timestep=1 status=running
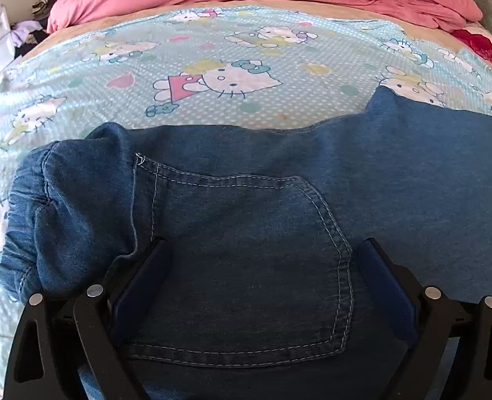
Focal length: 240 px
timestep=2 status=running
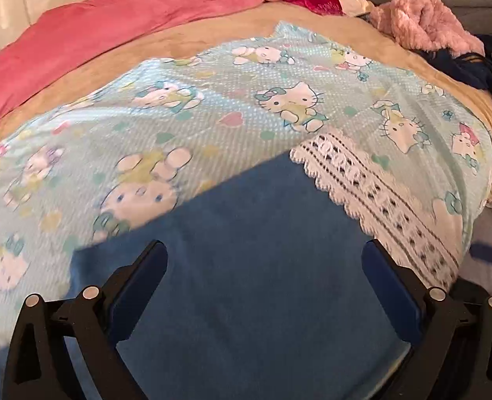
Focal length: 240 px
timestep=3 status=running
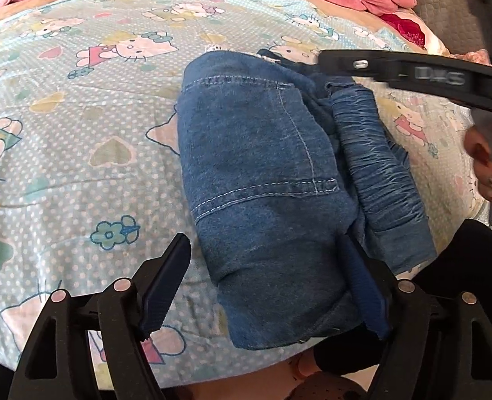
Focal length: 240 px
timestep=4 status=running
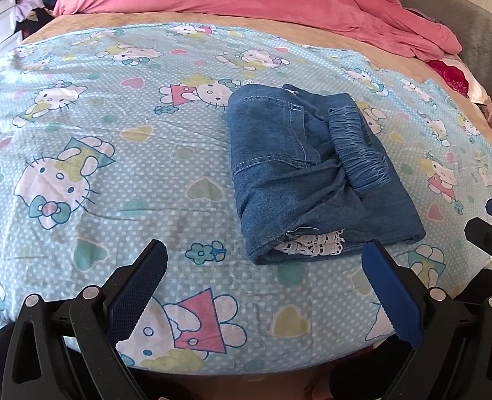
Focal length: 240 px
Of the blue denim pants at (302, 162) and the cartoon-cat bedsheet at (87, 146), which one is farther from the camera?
The cartoon-cat bedsheet.
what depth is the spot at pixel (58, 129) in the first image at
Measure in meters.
0.176 m.
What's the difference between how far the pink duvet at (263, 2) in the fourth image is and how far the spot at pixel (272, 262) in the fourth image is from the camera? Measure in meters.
0.380 m.
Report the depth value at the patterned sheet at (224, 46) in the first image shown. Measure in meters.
0.260 m.
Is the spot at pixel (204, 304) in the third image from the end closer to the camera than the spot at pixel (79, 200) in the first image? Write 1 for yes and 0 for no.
0
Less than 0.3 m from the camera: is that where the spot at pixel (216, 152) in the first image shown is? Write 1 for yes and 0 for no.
1
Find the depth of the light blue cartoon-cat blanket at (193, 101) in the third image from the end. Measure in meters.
0.320 m.
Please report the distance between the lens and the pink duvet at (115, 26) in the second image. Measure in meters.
0.462 m.
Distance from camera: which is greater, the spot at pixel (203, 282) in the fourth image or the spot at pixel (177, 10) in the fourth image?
The spot at pixel (177, 10) in the fourth image.
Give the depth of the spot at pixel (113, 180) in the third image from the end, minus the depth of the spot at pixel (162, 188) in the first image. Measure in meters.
0.123 m.
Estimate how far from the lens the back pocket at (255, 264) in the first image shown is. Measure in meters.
0.103 m.
